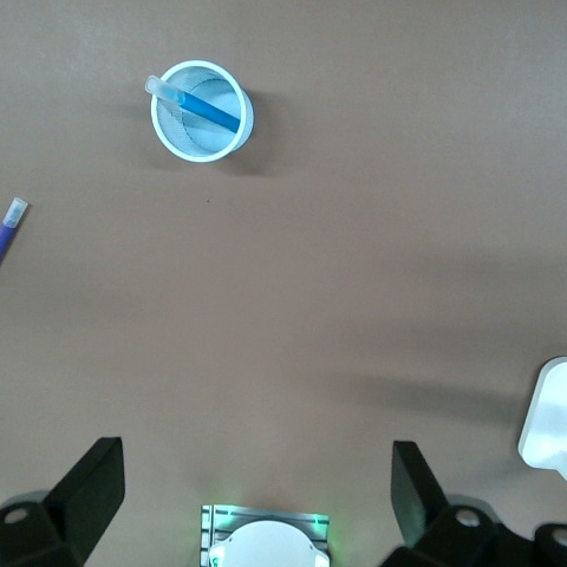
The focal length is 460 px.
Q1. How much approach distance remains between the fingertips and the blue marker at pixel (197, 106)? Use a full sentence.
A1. For the fingertips to be even with the blue marker at pixel (197, 106), the arm must advance 306 millimeters.

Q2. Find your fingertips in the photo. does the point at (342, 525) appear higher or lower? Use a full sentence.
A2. In the photo, the point at (342, 525) appears lower than the fingertips.

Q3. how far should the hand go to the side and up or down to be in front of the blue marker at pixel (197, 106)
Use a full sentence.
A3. The sideways and vertical offset from the gripper's axis to the blue marker at pixel (197, 106) is 78 millimeters left and 200 millimeters up.

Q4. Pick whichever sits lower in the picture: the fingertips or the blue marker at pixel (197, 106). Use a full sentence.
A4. The fingertips are lower in the picture.

